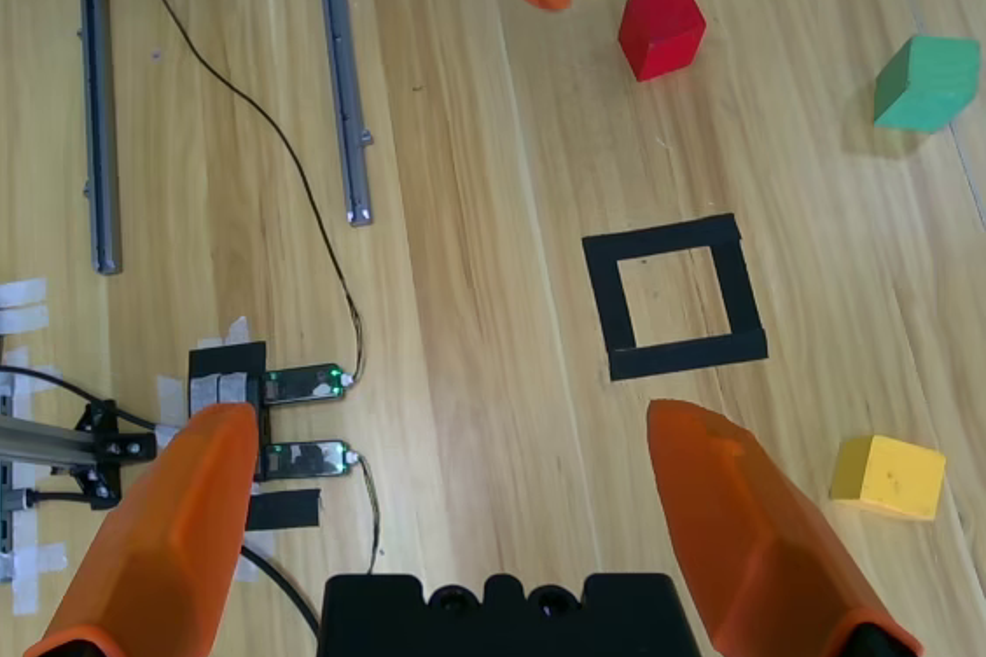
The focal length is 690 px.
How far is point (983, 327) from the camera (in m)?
0.431
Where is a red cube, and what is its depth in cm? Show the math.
Pixel: (661, 23)
Edges: (623, 45), (701, 15)
Apparent size = sqrt((701 - 623)^2 + (45 - 15)^2) = 84 px
Actual size ≈ 5.3 cm
Depth = focal length * actual size / apparent size = 690 * 5.3 / 84 = 43.5 cm
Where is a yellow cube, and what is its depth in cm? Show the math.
Pixel: (883, 476)
Edges: (881, 510), (896, 440)
Apparent size = sqrt((896 - 881)^2 + (510 - 440)^2) = 72 px
Actual size ≈ 4.1 cm
Depth = focal length * actual size / apparent size = 690 * 4.1 / 72 = 39.3 cm
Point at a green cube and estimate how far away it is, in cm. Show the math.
Pixel: (929, 82)
Edges: (923, 129), (931, 37)
Apparent size = sqrt((931 - 923)^2 + (129 - 37)^2) = 92 px
Actual size ≈ 5.5 cm
Depth = focal length * actual size / apparent size = 690 * 5.5 / 92 = 41.2 cm
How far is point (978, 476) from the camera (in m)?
0.415
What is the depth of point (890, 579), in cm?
41.0
